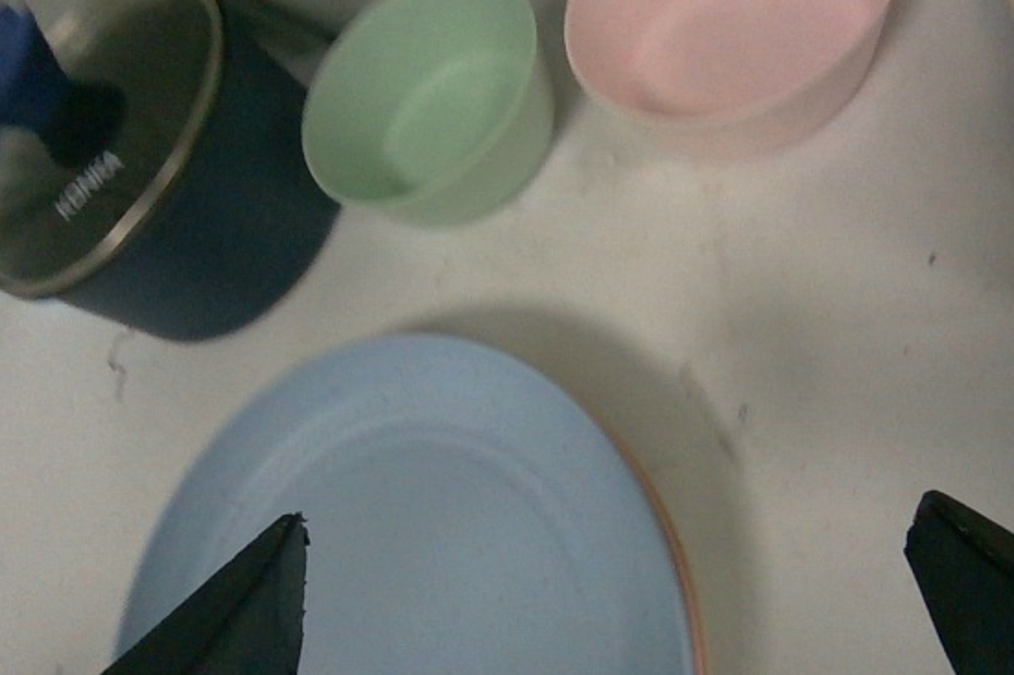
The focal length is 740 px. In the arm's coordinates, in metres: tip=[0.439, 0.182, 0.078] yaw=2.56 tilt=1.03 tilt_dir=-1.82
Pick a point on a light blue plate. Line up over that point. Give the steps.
Light blue plate: pixel (498, 639)
Going straight down, the gripper lands at: (771, 613)
Error right in the picture ≈ -0.091 m
Error up in the picture ≈ -0.007 m
Picture right, in the arm's axes = (cos(yaw), sin(yaw)) = (cos(2.56), sin(2.56)) = (-0.836, 0.549)
Picture up, in the arm's axes = (-sin(yaw), cos(yaw)) = (-0.549, -0.836)
Move = error right × picture right + error up × picture up = -0.091 × (-0.836, 0.549) + (-0.007) × (-0.549, -0.836) = (0.080, -0.044) m
New position = tip + move = (0.439, 0.182) + (0.080, -0.044) = (0.519, 0.138) m
Distance to move = √(0.080² + (-0.044)²) = 0.091 m
Already lined up (within 0.02 m)? 0.091 ≥ 0.02, so no
